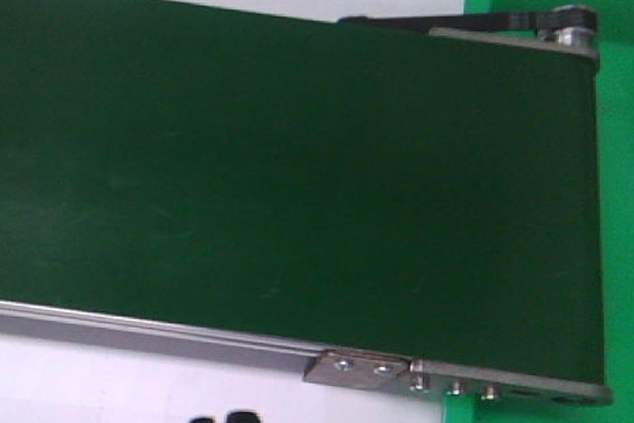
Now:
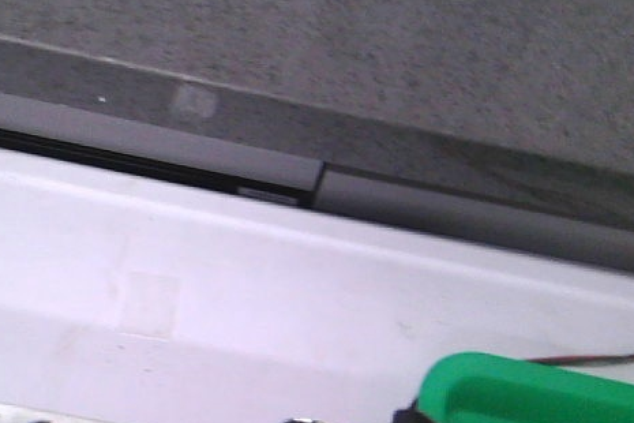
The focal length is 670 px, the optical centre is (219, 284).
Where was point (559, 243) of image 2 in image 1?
out of view
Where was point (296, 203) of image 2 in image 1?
out of view
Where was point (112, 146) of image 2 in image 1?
out of view
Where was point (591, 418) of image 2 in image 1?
out of view
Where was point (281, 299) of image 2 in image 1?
out of view
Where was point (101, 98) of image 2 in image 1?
out of view
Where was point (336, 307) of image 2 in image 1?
out of view
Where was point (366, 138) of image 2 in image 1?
out of view
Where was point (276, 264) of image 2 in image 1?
out of view
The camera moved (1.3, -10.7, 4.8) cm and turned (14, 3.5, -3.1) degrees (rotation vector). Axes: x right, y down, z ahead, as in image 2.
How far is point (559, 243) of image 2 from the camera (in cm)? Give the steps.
Match in image 1: out of view, so can't triangulate
Depth ≈ 43.0 cm
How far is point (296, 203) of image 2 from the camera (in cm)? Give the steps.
Match in image 1: out of view, so can't triangulate
Depth ≈ 43.8 cm
